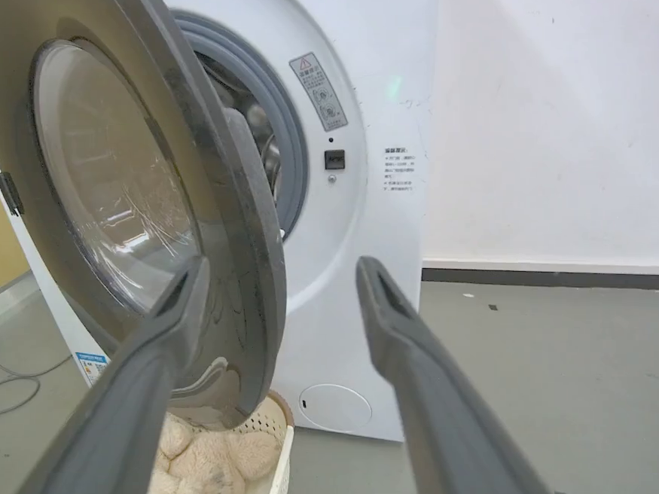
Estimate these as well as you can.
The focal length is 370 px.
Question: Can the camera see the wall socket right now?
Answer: no

Question: Where in the image do you see a latch socket, and how far from the camera (in cm)?
Answer: column 334, row 160, 41.5 centimeters

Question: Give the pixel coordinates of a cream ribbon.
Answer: The camera can't see the cream ribbon from here.

Question: Need to know the nearer one: pixel column 529, row 424 or pixel column 513, row 187. Tell me briefly.
Answer: Pixel column 529, row 424 is closer.

Question: Along the viewing direction, how far away is pixel column 623, row 400? Tell me briefly.
Answer: Pixel column 623, row 400 sits about 69.1 centimeters away.

